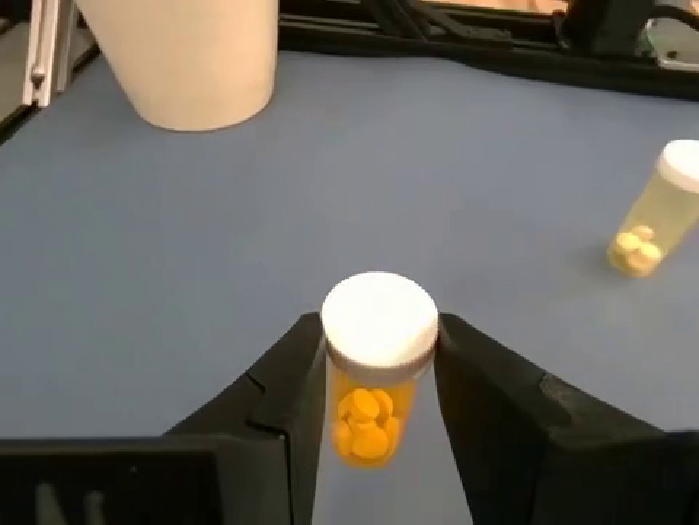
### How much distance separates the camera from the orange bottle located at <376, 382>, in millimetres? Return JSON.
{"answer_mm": 103}

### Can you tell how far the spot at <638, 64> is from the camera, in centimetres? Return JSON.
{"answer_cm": 32.6}

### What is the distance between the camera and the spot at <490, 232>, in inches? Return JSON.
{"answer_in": 9.7}

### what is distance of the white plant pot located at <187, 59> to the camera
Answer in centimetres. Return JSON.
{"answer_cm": 26.0}

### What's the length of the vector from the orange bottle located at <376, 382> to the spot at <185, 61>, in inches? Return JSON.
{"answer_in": 9.0}

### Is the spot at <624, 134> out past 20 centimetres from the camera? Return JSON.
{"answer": true}

